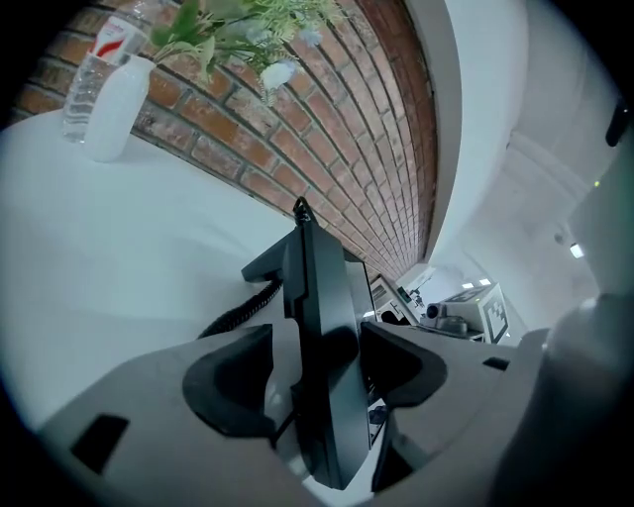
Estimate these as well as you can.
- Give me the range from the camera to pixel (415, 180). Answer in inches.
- About 26 inches
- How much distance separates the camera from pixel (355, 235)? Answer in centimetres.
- About 75 centimetres
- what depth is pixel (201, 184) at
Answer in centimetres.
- About 23 centimetres
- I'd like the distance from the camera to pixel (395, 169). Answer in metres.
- About 0.54 metres
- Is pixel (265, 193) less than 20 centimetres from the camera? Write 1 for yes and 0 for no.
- 0
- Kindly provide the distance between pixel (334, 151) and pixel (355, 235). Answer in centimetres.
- About 45 centimetres
